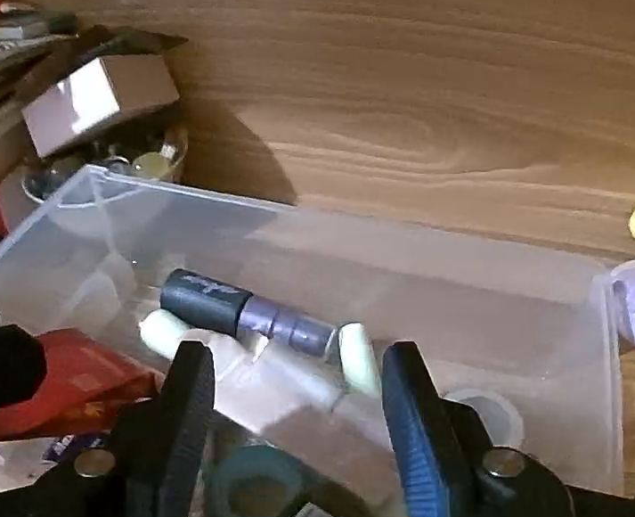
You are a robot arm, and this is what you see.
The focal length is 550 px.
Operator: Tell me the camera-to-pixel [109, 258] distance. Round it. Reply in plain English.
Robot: Pixel [109, 258] lies at roughly 0.29 m from the camera.
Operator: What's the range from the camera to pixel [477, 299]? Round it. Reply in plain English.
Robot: From where the picture was taken, pixel [477, 299] is about 0.24 m away.
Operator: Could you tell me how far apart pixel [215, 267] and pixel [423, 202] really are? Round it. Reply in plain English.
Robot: The straight-line distance between pixel [215, 267] and pixel [423, 202] is 0.14 m.
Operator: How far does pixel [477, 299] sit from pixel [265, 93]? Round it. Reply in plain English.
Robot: The direct distance between pixel [265, 93] and pixel [477, 299] works out to 0.18 m.
